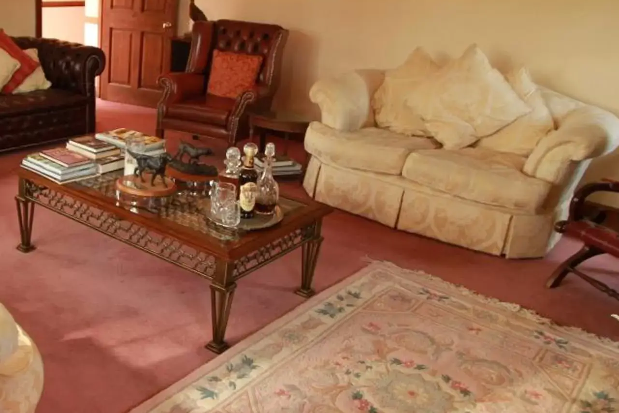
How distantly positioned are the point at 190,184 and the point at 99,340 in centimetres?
88

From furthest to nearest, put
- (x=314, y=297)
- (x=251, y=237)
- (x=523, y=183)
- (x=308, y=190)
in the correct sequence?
(x=308, y=190) → (x=523, y=183) → (x=314, y=297) → (x=251, y=237)

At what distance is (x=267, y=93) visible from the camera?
4942mm

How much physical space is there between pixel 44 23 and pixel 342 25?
379 cm

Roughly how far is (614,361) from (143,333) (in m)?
1.94

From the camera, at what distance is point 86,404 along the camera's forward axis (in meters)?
2.13

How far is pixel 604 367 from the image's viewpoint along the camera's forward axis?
2.93m

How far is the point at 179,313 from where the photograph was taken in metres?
2.77

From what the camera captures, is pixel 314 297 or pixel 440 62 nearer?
pixel 314 297

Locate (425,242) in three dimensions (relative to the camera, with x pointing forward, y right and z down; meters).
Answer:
(3.99, 0.63, 0.20)

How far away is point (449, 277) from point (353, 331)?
0.89 metres

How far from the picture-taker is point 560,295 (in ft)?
11.7

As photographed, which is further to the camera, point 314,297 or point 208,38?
point 208,38

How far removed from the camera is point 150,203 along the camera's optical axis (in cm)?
273

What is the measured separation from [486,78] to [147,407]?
10.2 ft

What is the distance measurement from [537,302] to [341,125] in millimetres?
1556

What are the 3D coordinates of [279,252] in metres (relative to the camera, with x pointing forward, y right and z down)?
(2.81, -0.15, 0.20)

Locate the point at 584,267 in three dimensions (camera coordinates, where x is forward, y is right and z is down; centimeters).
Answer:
(394, 144, 33)

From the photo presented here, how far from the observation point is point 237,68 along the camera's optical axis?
5.17 m

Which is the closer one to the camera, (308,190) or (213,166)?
(213,166)

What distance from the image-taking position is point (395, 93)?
459 centimetres

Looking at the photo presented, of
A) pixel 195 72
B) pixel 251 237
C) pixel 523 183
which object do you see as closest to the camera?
pixel 251 237

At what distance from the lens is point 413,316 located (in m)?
3.08
